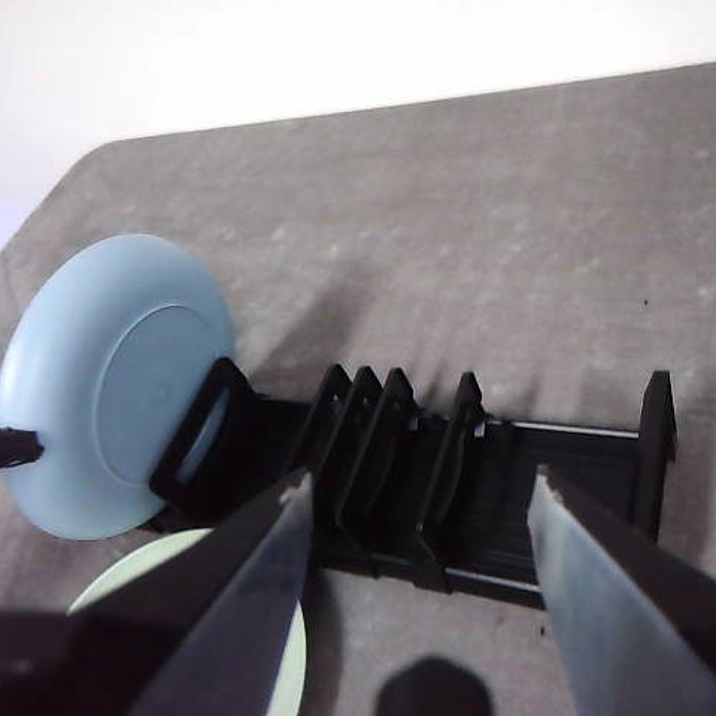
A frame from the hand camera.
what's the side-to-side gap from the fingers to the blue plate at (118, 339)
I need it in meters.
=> Left: 0.174 m
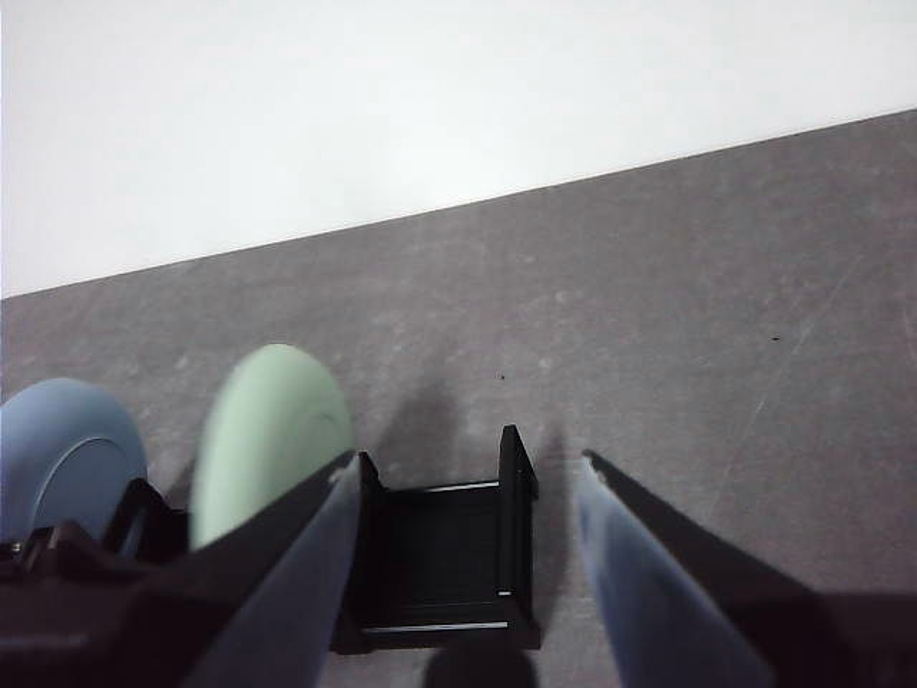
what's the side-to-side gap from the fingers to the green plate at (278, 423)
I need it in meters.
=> Left: 0.104 m
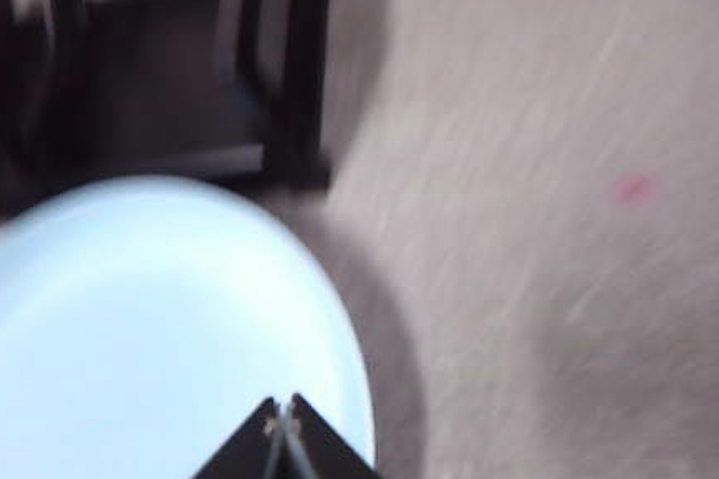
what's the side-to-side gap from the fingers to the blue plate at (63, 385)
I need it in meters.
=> Left: 0.087 m
